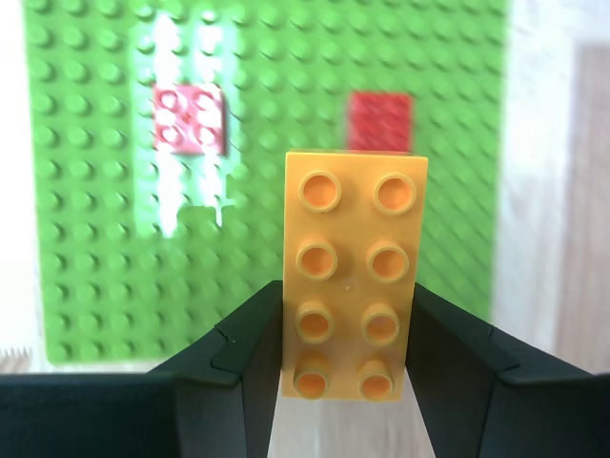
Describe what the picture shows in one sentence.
A black gripper holds an orange studded brick above a green baseplate that has two red bricks on it.
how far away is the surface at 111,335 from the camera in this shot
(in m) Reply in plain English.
The image puts the surface at 111,335 at a depth of 0.207 m.
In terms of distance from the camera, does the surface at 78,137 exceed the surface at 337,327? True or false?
True.
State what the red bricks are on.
The red bricks are on a green studded baseplate.
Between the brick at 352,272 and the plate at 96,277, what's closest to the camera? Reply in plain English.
Of the plate at 96,277 and the brick at 352,272, the one nearer the lens is the brick.
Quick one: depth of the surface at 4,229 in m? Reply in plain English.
From the lens, the surface at 4,229 is about 0.194 m away.
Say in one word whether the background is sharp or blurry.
Blurry
